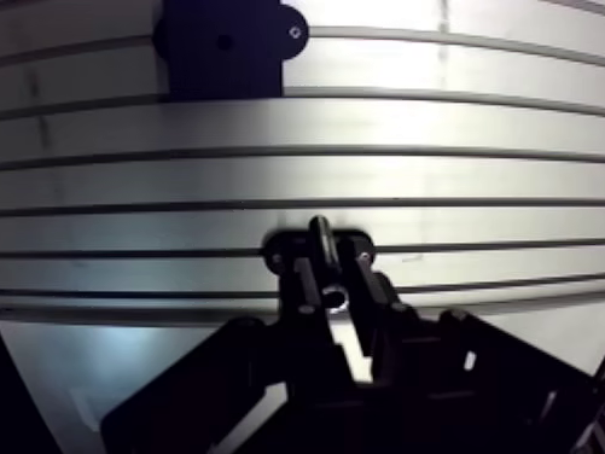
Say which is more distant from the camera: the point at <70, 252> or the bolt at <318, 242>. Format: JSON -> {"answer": "point at <70, 252>"}
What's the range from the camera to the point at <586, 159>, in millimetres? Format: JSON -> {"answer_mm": 413}
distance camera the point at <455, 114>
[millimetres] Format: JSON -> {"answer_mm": 380}
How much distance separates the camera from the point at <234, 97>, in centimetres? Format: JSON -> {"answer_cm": 29.0}
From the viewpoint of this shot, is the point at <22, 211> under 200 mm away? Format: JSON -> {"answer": false}
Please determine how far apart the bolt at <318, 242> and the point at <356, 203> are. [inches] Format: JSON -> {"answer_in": 9.0}
